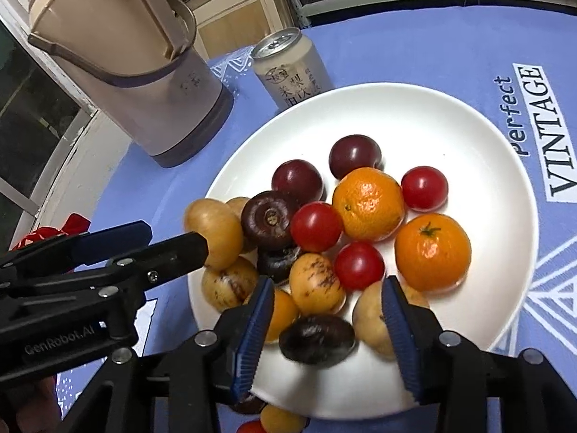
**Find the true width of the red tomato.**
about 30 mm

